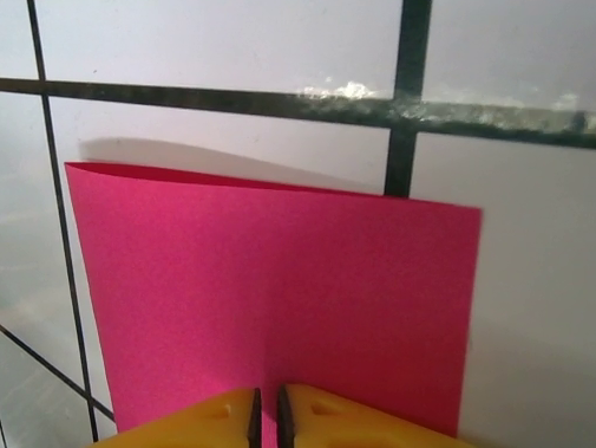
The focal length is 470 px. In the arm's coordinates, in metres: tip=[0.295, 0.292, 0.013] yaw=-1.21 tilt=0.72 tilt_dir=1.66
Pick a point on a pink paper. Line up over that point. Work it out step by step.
Pink paper: at (229, 283)
Spot straight below the gripper: (280, 403)
Gap right in the picture ~ -0.009 m
Gap up in the picture ~ 0.025 m
Picture right, in the arm's axes = (cos(yaw), sin(yaw)) = (cos(-1.21), sin(-1.21)) = (0.353, -0.936)
Picture up, in the arm's axes = (-sin(yaw), cos(yaw)) = (0.936, 0.353)
Move = gap right * picture right + gap up * picture up = -0.009 * (0.353, -0.936) + 0.025 * (0.936, 0.353) = (0.020, 0.017) m
Goal = tip + move = (0.295, 0.292) + (0.020, 0.017) = (0.315, 0.309) m
Distance to move = sqrt(0.020**2 + 0.017**2) = 0.026 m
Lined up to begin with (within 0.02 m)? 0.026 >= 0.02, so no
